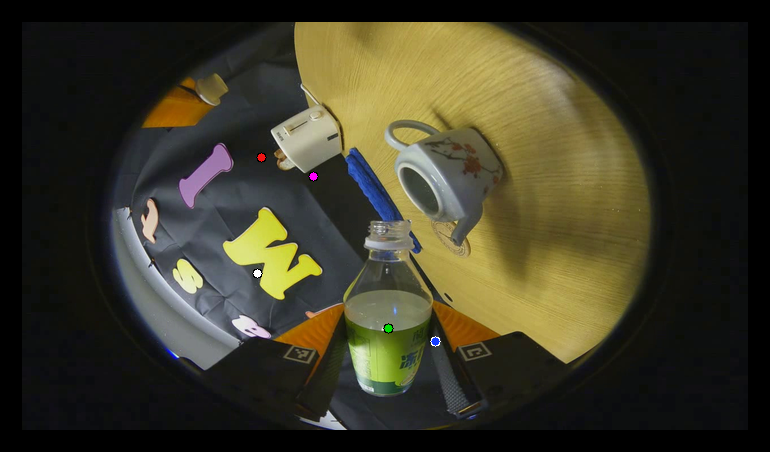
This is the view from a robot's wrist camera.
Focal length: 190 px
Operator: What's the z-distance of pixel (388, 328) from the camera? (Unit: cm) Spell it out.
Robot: Nine centimetres
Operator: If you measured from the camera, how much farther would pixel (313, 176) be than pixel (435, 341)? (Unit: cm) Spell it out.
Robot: Forty-seven centimetres
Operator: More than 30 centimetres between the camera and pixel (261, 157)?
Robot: Yep
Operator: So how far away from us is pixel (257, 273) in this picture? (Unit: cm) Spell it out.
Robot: Fifty-six centimetres
